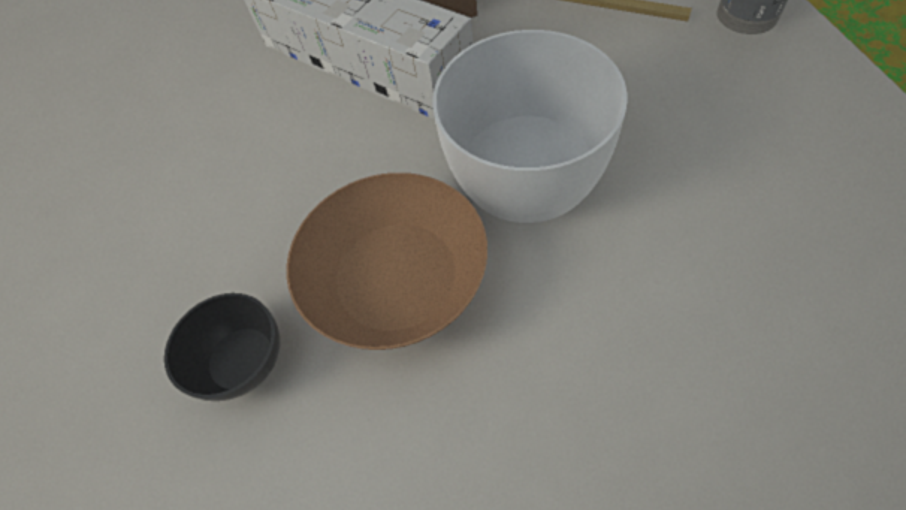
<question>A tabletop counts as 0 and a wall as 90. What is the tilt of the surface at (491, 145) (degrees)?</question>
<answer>0</answer>
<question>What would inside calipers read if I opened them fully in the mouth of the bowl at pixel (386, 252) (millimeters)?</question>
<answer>150</answer>
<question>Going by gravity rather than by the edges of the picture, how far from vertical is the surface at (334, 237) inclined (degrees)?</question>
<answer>43</answer>
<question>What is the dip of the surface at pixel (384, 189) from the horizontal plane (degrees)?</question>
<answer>59</answer>
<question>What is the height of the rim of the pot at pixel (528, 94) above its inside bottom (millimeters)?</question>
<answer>83</answer>
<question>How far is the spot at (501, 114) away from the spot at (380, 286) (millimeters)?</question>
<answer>203</answer>
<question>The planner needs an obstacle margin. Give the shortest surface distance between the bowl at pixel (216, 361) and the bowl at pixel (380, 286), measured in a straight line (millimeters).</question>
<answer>19</answer>
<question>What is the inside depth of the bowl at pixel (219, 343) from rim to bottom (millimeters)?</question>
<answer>33</answer>
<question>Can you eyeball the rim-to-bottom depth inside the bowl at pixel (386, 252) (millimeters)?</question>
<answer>35</answer>
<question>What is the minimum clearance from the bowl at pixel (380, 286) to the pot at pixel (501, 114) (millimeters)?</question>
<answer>8</answer>
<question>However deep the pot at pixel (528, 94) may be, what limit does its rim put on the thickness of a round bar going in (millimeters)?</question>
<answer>142</answer>
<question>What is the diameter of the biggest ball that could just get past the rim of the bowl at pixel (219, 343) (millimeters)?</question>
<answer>75</answer>
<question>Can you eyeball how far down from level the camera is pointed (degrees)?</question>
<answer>59</answer>
